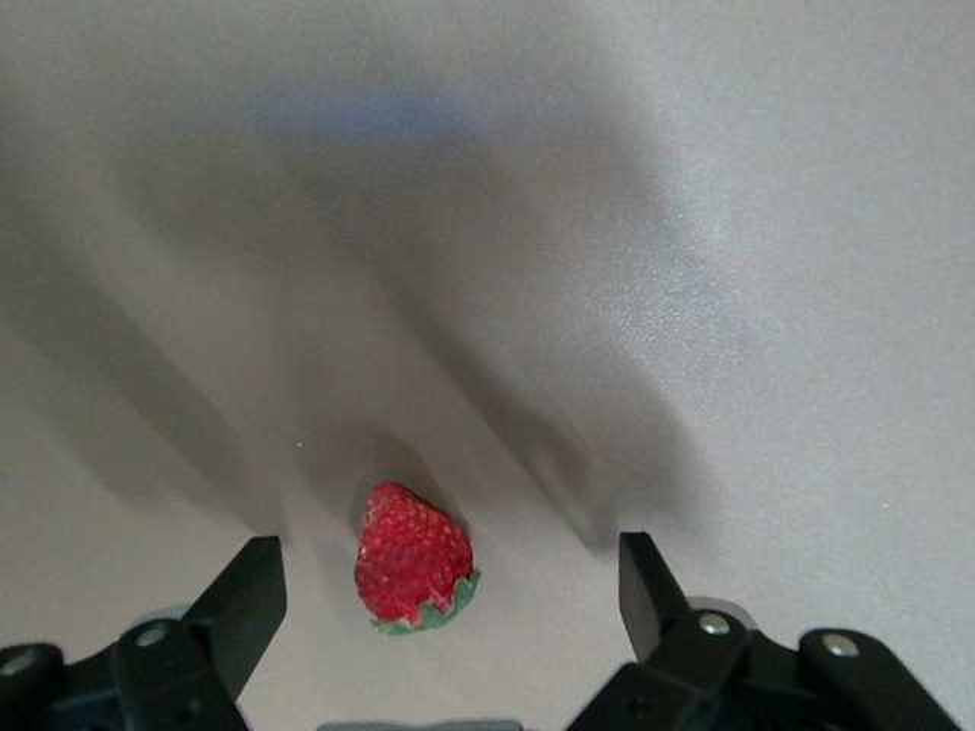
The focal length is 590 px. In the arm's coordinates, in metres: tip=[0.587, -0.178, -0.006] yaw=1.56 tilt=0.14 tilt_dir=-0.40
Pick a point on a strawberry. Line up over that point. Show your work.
Strawberry: at (418, 574)
Spot straight below the gripper: (452, 582)
Offset right in the picture ≈ -0.004 m
Offset up in the picture ≈ 0.023 m
Picture right, in the arm's axes = (cos(yaw), sin(yaw)) = (cos(1.56), sin(1.56)) = (0.011, 1.000)
Picture up, in the arm's axes = (-sin(yaw), cos(yaw)) = (-1.000, 0.011)
Move = offset right × picture right + offset up × picture up = -0.004 × (0.011, 1.000) + 0.023 × (-1.000, 0.011) = (-0.023, -0.004) m
New position = tip + move = (0.587, -0.178) + (-0.023, -0.004) = (0.564, -0.182) m
Distance to move = √((-0.023)² + (-0.004)²) = 0.023 m
Lined up already (within 0.02 m)? 0.023 ≥ 0.02, so no
